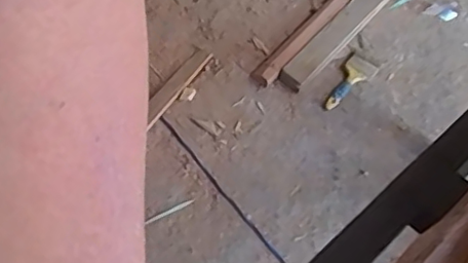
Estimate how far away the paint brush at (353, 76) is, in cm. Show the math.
Edge pixels: (368, 60), (323, 108)
True size parallel to the image plane ≈ 15.6 cm
Apparent size = √((368 - 323)² + (108 - 60)²) = 66 px
Focal length ≈ 590 px
Distance from the camera = focal length · true size / apparent size = 590 · 15.6 / 66 = 139.5 cm
